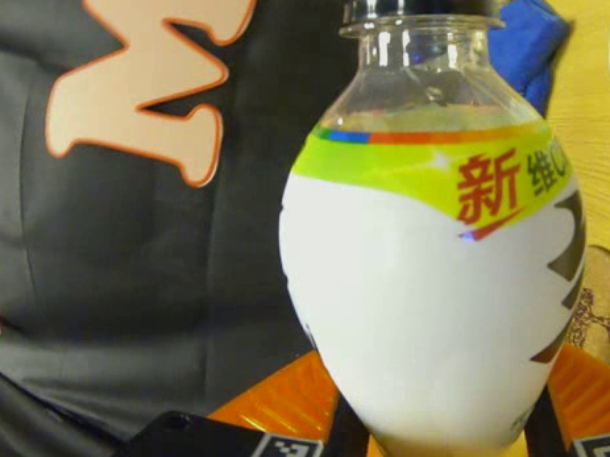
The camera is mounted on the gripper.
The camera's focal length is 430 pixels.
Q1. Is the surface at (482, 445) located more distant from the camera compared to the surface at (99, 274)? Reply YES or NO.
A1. NO

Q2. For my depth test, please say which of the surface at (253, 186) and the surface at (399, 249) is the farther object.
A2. the surface at (253, 186)

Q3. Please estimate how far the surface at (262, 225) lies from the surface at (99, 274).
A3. ~0.362 m

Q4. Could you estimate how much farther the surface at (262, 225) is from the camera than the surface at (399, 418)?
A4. ~0.640 m

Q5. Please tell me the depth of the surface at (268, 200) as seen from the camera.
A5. ~0.715 m

